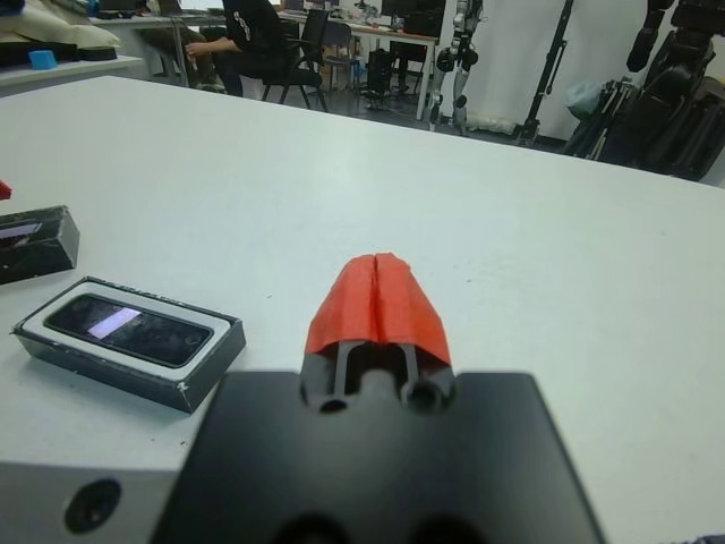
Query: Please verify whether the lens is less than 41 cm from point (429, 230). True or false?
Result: True
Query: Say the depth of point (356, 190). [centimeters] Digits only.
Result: 37.5
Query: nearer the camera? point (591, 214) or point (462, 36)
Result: point (591, 214)
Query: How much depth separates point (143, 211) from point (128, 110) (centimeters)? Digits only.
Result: 24.3
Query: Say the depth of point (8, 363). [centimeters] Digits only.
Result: 17.3
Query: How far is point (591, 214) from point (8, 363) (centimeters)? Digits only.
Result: 50.1
